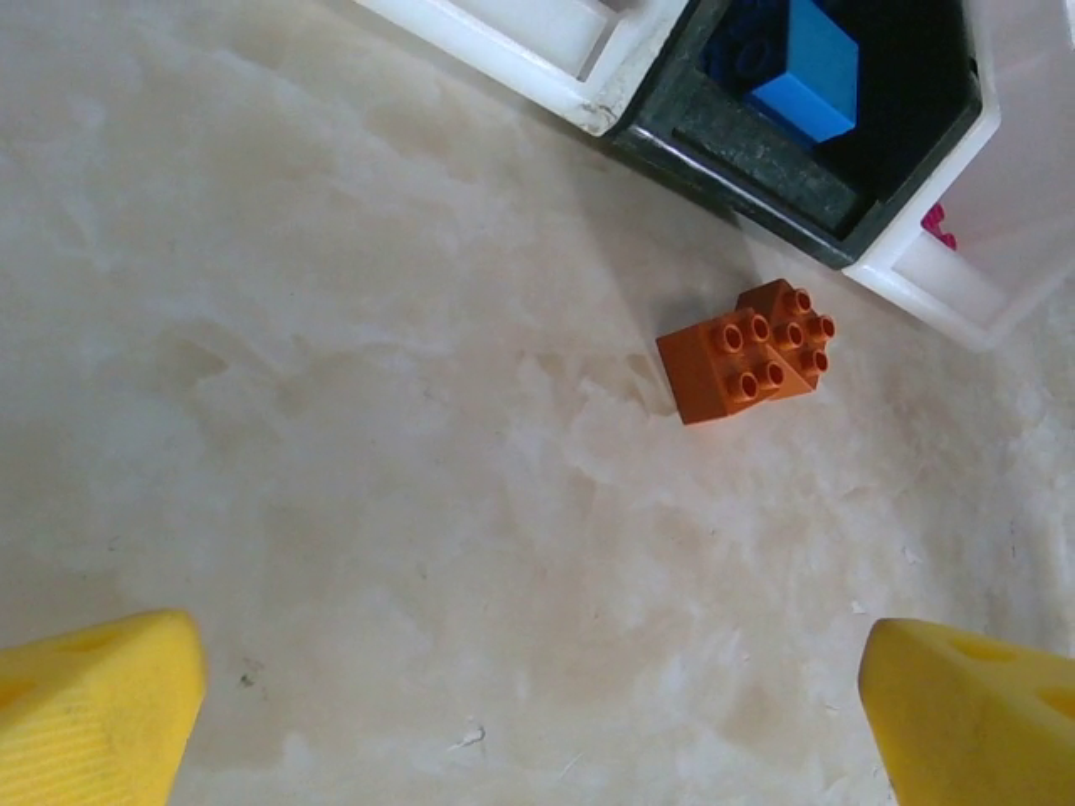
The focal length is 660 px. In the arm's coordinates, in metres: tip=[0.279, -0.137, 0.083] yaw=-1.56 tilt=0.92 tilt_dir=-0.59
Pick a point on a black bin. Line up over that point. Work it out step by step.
Black bin: pixel (723, 151)
Where the gripper would land: (344, 625)
Error right in the image ≈ 0.095 m
Error up in the image ≈ 0.139 m
Image right, in the arm's axes = (cos(yaw), sin(yaw)) = (cos(-1.56), sin(-1.56)) = (0.011, -1.000)
Image up, in the arm's axes = (-sin(yaw), cos(yaw)) = (1.000, 0.011)
Move = error right × image right + error up × image up = 0.095 × (0.011, -1.000) + 0.139 × (1.000, 0.011) = (0.140, -0.093) m
Goal = tip + move = (0.279, -0.137) + (0.140, -0.093) = (0.419, -0.230) m
Length of the move = √(0.140² + (-0.093)²) = 0.168 m
Lined up before the move (within 0.02 m)? 0.168 ≥ 0.02, so no
